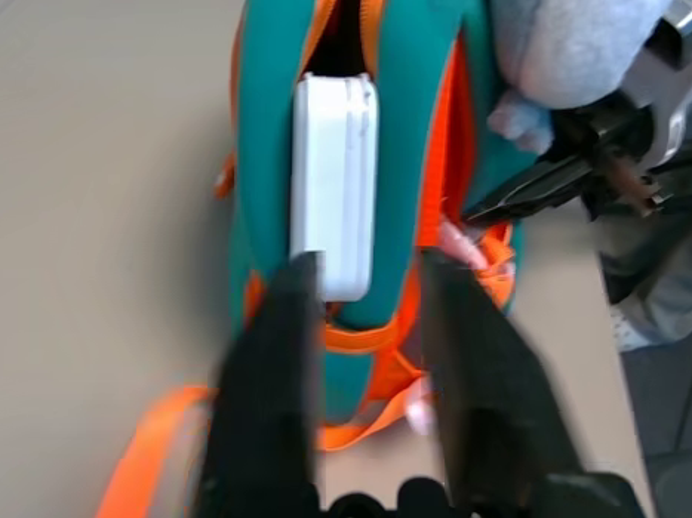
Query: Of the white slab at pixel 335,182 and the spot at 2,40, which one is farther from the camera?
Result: the spot at 2,40
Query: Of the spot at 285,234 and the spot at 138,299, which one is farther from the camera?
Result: the spot at 138,299
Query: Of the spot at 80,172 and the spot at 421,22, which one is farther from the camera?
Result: the spot at 80,172
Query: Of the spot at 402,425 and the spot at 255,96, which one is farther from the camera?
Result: the spot at 402,425
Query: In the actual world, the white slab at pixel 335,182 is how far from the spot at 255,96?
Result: approximately 0.044 meters
